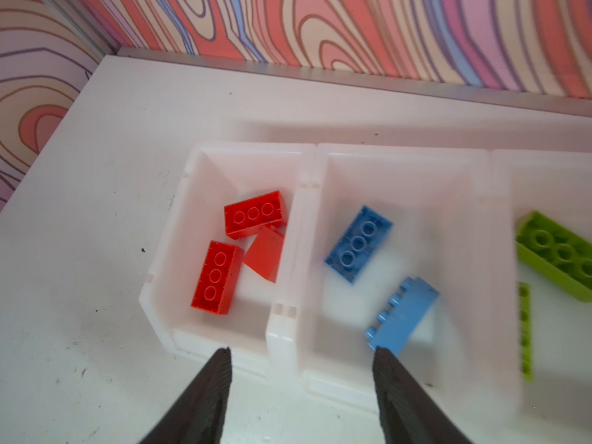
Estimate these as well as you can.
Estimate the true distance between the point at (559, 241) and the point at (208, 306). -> approx. 30.4 cm
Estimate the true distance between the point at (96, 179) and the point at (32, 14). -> approx. 30.0 cm
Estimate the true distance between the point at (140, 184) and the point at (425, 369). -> approx. 38.9 cm
